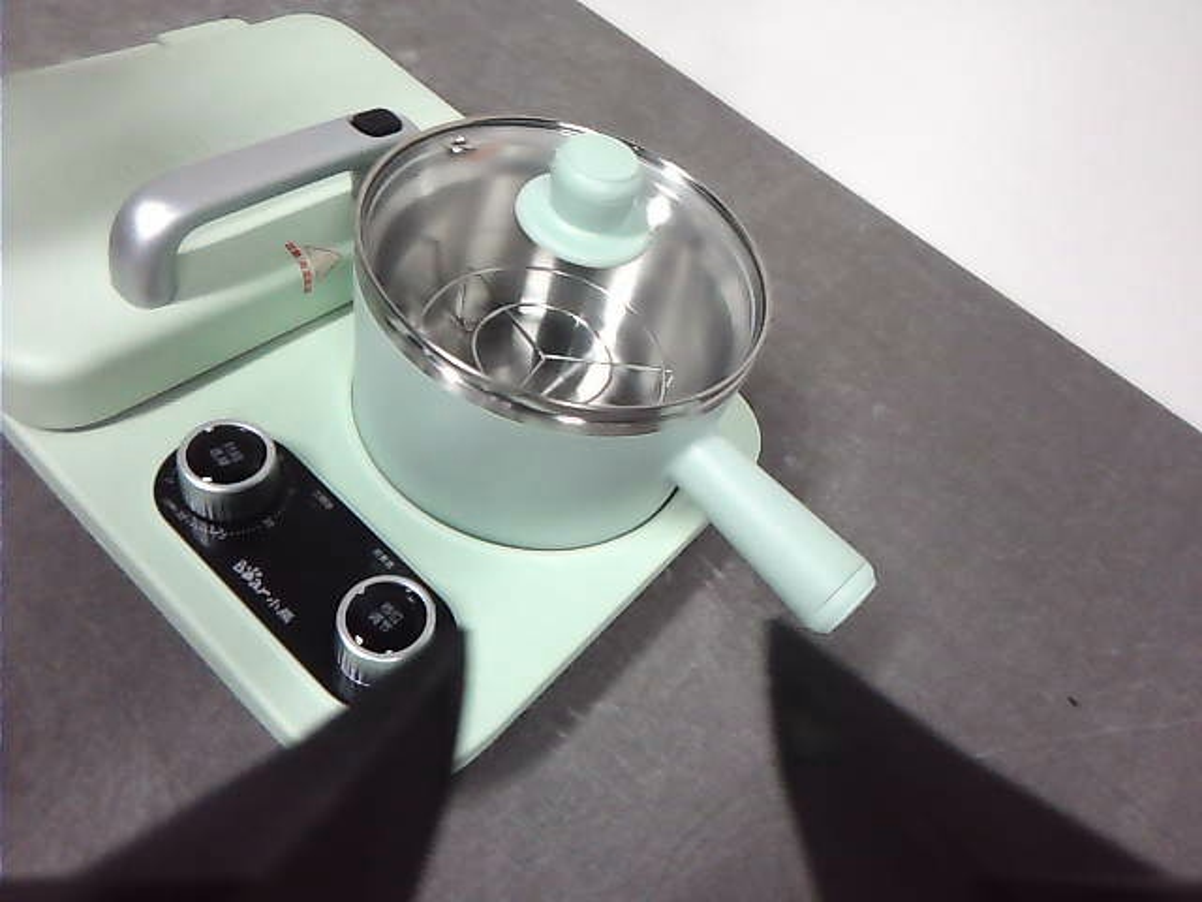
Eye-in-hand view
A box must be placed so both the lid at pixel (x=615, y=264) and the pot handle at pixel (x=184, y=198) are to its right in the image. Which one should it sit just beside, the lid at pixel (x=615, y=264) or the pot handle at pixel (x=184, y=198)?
The pot handle.
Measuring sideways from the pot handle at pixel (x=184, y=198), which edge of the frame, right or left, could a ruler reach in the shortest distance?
Left.
